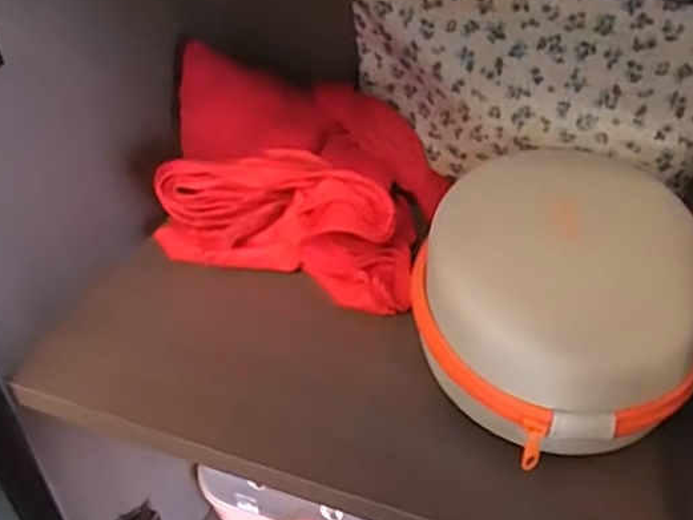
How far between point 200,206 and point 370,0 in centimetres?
16.6

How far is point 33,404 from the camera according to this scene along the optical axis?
1.562 ft

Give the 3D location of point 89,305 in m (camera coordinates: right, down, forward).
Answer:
(-0.172, 0.030, 0.502)

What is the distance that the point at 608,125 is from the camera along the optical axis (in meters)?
0.451

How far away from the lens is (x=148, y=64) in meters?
0.526

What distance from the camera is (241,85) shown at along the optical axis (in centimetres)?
50.4

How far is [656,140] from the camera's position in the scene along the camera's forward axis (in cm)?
44.7

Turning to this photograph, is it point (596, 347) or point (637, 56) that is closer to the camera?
point (596, 347)

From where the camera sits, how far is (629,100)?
44.3 centimetres

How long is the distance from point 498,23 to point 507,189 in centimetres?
10.2

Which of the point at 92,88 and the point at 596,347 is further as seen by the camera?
the point at 92,88

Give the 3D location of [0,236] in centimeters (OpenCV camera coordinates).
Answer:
(-20.3, -1.4, 44.1)

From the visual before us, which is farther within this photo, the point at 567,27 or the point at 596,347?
the point at 567,27

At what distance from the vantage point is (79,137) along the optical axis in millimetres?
490

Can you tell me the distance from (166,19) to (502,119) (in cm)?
24.2

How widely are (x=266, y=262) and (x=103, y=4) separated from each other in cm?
19.5

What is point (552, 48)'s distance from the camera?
0.444 m

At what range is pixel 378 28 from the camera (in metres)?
0.486

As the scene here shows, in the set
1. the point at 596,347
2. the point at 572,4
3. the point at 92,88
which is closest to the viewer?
the point at 596,347

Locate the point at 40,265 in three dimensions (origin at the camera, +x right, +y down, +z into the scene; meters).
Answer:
(-0.192, 0.003, 0.471)

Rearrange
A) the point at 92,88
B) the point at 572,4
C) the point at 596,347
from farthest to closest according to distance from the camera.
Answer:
1. the point at 92,88
2. the point at 572,4
3. the point at 596,347

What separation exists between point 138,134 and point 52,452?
22.8 cm

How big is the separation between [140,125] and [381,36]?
0.180 metres
